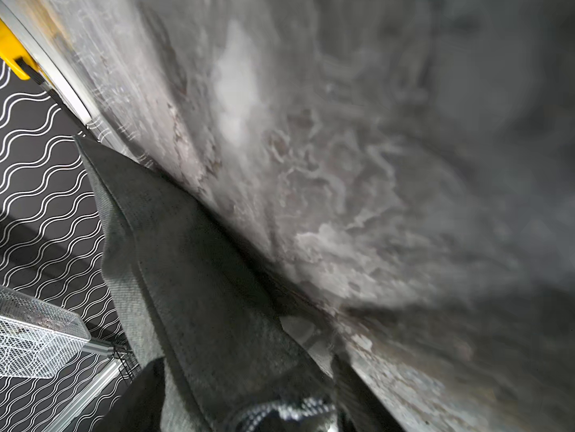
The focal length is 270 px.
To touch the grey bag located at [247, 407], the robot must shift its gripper 1 mm to the left, 5 mm down and 7 mm back.
